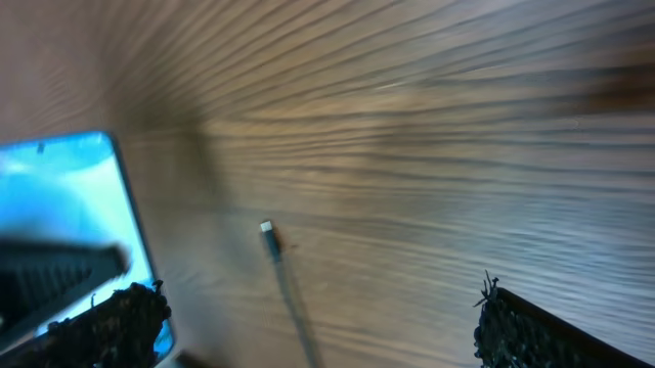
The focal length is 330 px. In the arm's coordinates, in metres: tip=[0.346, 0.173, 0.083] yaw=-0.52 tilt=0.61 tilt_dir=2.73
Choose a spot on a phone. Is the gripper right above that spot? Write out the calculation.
Phone: pixel (67, 202)
Where the gripper would land: (433, 180)
Offset right in the picture ≈ -0.178 m
Offset up in the picture ≈ -0.026 m
Picture right, in the arm's axes = (cos(yaw), sin(yaw)) = (cos(-0.52), sin(-0.52)) = (0.868, -0.497)
Picture up, in the arm's axes = (-sin(yaw), cos(yaw)) = (0.497, 0.868)
Move = offset right × picture right + offset up × picture up = -0.178 × (0.868, -0.497) + (-0.026) × (0.497, 0.868) = (-0.167, 0.066) m
Target = tip + move = (0.346, 0.173) + (-0.167, 0.066) = (0.179, 0.239) m
Length of the move = √((-0.167)² + 0.066²) = 0.180 m
Lined up (within 0.02 m)? 0.180 ≥ 0.02, so no
